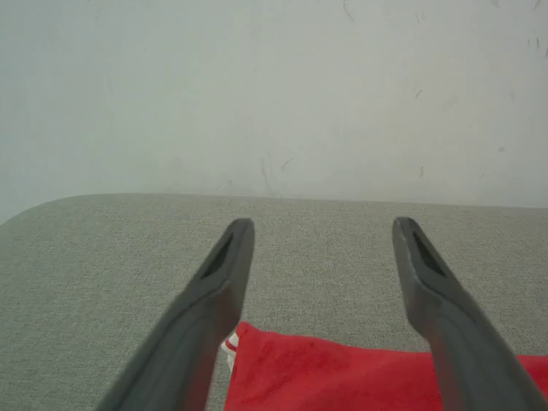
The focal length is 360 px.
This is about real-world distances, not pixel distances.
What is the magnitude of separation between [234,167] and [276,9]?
0.837 feet

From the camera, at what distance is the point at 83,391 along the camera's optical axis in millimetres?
238

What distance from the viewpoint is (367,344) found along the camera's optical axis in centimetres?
24.4

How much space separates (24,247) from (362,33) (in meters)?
0.471

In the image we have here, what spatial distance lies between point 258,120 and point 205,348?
516 millimetres

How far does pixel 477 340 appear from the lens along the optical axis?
5.9 centimetres

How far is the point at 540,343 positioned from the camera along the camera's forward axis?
23.0 cm

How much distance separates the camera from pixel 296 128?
0.562 metres

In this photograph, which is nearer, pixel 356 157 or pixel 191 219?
pixel 191 219

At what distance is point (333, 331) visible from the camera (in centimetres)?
25.7

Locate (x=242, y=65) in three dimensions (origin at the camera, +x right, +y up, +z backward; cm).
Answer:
(-4.7, 20.4, -52.2)

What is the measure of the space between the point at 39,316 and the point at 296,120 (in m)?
0.392

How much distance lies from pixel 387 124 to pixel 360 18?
16.2 cm

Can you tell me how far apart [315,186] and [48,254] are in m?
0.373

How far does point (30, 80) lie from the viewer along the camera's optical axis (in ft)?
1.906

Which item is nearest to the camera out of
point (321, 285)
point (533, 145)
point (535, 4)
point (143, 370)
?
point (143, 370)

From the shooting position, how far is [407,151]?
1.823ft

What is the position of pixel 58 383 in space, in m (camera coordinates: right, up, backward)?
(-0.131, -0.109, -0.246)

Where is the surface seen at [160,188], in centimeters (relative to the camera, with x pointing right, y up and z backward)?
(-19.2, 3.1, -65.4)

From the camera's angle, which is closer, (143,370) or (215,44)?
(143,370)

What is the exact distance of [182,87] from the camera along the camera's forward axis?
55.3 cm

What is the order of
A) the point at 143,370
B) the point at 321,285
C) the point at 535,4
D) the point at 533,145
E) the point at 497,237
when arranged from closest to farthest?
the point at 143,370
the point at 321,285
the point at 497,237
the point at 535,4
the point at 533,145

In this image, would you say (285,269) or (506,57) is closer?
(285,269)
